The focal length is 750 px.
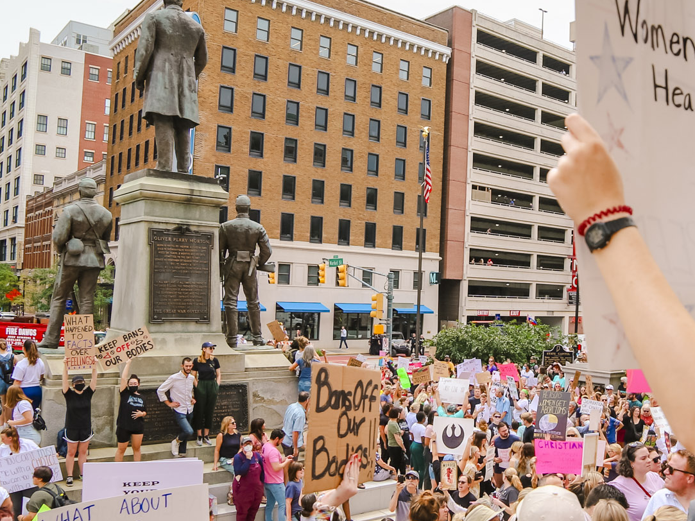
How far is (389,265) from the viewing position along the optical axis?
1963 inches

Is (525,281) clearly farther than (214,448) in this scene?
Yes

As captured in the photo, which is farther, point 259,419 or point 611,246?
point 259,419

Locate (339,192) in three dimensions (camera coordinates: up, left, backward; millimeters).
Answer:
(4305, 160, -48351)

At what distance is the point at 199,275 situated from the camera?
13895 millimetres

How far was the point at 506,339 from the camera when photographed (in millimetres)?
34652

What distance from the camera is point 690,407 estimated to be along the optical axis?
107cm

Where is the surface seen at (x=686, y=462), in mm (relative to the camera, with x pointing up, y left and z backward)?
(-1621, -2725, -5580)

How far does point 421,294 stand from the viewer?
47976mm

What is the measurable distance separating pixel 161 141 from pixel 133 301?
297 centimetres

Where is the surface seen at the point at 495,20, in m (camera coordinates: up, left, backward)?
(17.48, -11.03, -54.10)

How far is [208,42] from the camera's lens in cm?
4420

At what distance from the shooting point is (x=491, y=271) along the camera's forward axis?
53562 millimetres

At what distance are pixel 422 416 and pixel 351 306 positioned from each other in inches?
1371

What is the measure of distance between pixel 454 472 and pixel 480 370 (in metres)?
8.68

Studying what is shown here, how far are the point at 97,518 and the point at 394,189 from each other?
4722cm

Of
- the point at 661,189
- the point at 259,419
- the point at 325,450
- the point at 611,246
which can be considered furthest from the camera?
the point at 259,419

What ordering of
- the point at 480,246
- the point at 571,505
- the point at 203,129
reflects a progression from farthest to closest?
1. the point at 480,246
2. the point at 203,129
3. the point at 571,505

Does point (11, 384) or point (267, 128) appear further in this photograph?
point (267, 128)

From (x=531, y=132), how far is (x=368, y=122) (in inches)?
564

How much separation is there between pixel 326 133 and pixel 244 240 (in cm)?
3321

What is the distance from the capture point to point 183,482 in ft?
17.4

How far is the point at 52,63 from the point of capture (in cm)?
8165
